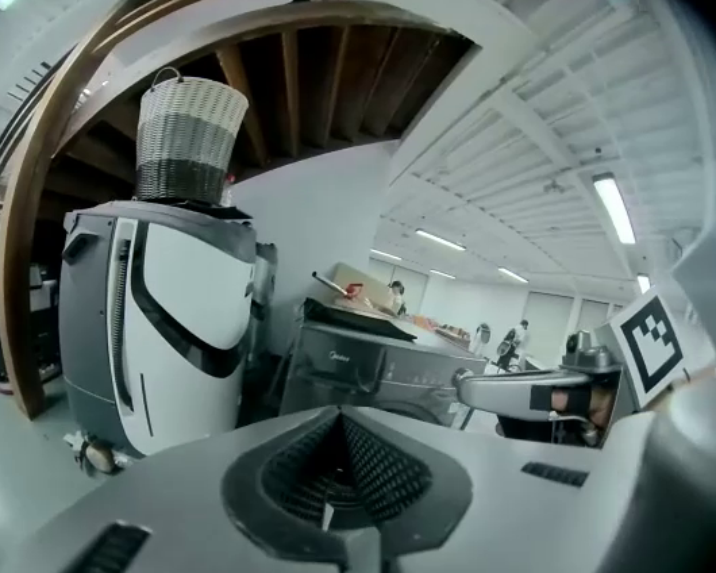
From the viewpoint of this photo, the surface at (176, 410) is 0.4 m away.
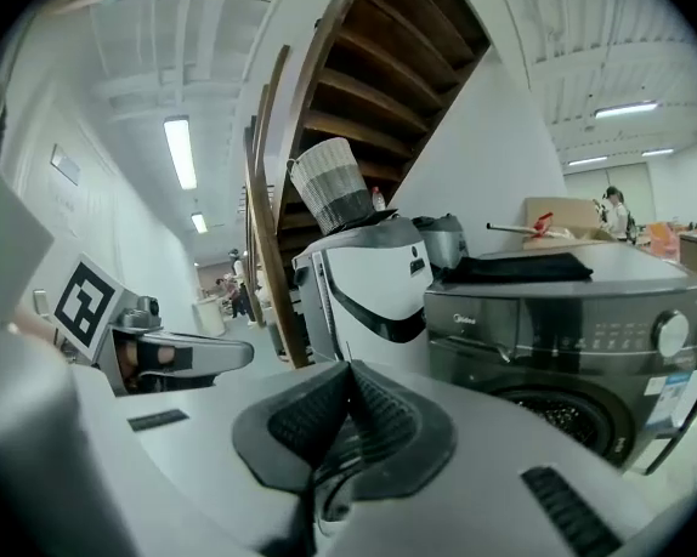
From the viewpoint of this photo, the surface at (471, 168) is 1.3 m away.
